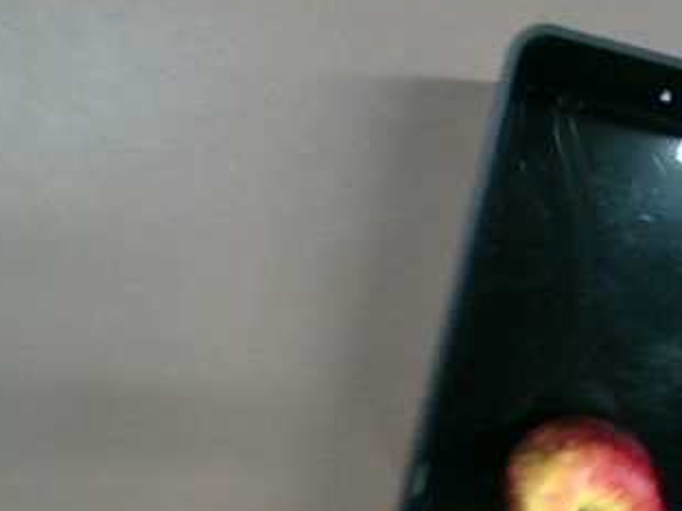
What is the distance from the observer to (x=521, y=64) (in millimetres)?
335

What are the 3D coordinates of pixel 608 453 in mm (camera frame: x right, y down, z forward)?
(114, 85, 348)

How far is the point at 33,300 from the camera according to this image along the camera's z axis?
0.438 m

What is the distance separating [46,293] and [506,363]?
8.87 inches

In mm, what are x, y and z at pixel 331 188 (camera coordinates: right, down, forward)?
(-4, -31, 413)

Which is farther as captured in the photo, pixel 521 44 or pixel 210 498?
pixel 210 498

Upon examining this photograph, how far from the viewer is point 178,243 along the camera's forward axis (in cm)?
42.5

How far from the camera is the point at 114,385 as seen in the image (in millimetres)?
437

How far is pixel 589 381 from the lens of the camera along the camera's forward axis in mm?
403

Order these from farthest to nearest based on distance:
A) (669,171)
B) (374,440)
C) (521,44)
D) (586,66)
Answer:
(374,440) > (669,171) > (586,66) > (521,44)

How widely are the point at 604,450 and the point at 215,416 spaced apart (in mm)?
192

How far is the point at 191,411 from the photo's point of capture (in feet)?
1.421

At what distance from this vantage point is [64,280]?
43.5 centimetres

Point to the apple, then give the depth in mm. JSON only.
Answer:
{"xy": [584, 501], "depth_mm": 343}

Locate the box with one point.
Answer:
(449, 383)

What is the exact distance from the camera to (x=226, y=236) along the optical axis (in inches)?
16.61

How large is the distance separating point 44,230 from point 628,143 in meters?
0.282

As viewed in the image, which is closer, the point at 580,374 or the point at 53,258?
the point at 580,374

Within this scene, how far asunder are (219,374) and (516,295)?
15.1cm
